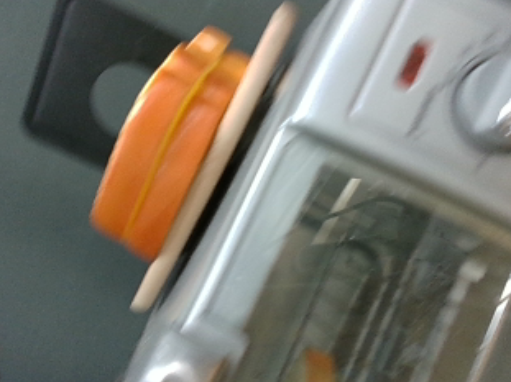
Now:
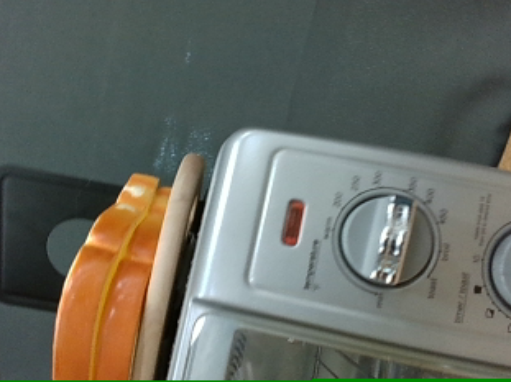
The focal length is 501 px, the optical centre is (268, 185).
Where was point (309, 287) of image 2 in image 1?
[410, 136]
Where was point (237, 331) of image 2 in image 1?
[321, 167]
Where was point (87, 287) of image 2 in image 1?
[161, 105]
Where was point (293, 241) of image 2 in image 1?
[406, 86]
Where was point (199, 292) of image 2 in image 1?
[294, 117]
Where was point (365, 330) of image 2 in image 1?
[458, 189]
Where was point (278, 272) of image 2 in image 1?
[382, 114]
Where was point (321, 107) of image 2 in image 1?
hidden
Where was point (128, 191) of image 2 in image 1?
[201, 39]
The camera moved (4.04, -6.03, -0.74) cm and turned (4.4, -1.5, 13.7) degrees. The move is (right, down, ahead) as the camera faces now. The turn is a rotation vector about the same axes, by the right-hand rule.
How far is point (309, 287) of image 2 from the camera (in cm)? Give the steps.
Match in image 1: (410, 136)
Lens distortion: small
Without the rotation = (410, 136) rotated by (-4.4, 1.5, -13.7) degrees = (412, 140)
Shift in y = 140 - 287 = -147 px
Pixels from centre = 140 - 185 = -45 px
Depth = (focal length × move down - pixels from centre × move ahead) / shift = (501 × (-6.03) - (-45) × (-0.74)) / (-147) = (-3021.03 - 33.3) / (-147) = -3054.33 / (-147) = 20.8 cm
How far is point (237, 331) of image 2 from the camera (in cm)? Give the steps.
Match in image 1: (321, 167)
Lens distortion: small
Without the rotation = (321, 167) rotated by (-4.4, 1.5, -13.7) degrees = (333, 191)
Shift in y = 191 - 331 = -140 px
Pixels from centre = 191 - 185 = 6 px
Depth = (focal length × move down - pixels from centre × move ahead) / shift = (501 × (-6.03) - 6 × (-0.74)) / (-140) = (-3021.03 - (-4.44)) / (-140) = -3016.59 / (-140) = 21.5 cm
